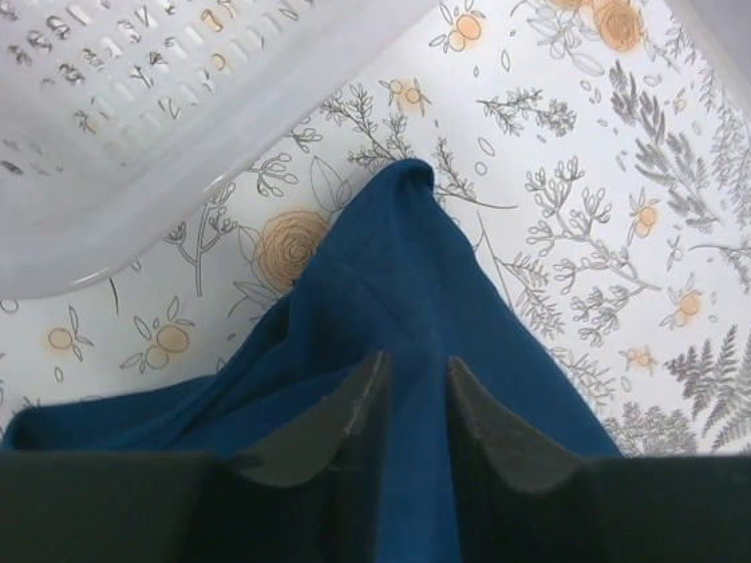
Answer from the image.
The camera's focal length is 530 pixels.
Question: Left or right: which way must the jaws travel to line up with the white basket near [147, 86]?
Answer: To center on the white basket, the arm must translate left.

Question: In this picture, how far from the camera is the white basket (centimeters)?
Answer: The depth at the white basket is 21.7 cm.

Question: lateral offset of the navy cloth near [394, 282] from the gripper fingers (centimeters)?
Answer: To line the gripper up with the navy cloth, it needs to move 0.9 cm to the left.

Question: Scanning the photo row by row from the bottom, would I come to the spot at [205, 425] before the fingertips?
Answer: Yes.

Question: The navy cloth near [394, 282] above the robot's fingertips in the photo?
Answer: Yes.

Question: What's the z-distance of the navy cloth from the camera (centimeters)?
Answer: In this image, the depth of the navy cloth is roughly 22.9 cm.

